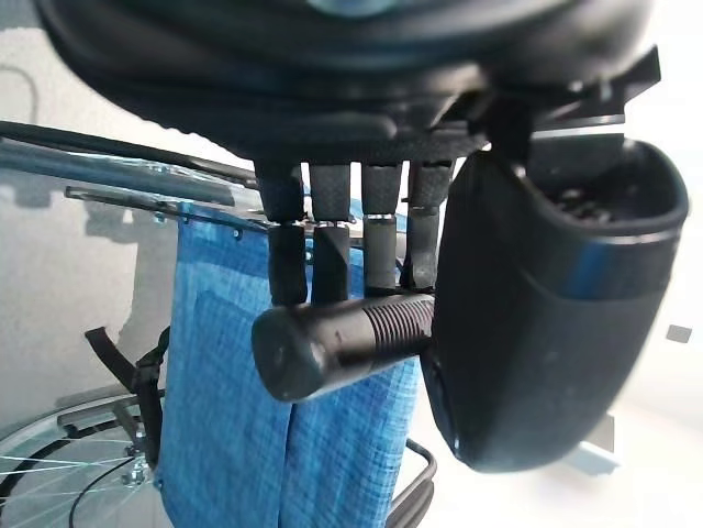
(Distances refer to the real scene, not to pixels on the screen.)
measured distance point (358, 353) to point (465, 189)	6.3 cm
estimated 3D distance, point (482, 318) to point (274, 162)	7.3 cm
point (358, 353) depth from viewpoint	10.8 cm
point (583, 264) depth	5.1 cm
